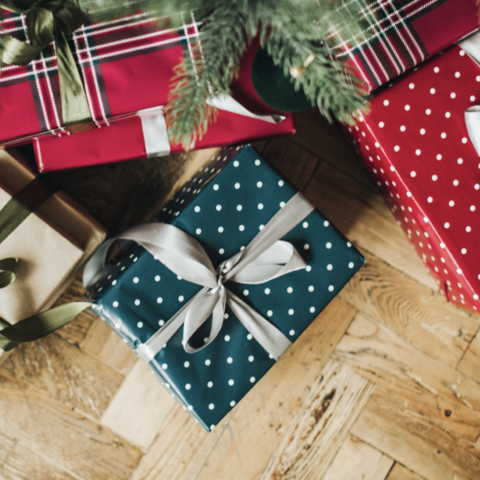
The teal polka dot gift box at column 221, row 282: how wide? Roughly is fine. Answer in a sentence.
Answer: The teal polka dot gift box at column 221, row 282 is roughly 7 inches across.
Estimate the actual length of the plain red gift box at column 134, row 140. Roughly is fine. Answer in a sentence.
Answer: The longest measurement of the plain red gift box at column 134, row 140 is around 10 inches.
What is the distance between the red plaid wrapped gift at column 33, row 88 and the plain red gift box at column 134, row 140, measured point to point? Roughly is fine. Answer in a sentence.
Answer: The segment joining the red plaid wrapped gift at column 33, row 88 and the plain red gift box at column 134, row 140 has a length of 5 inches.
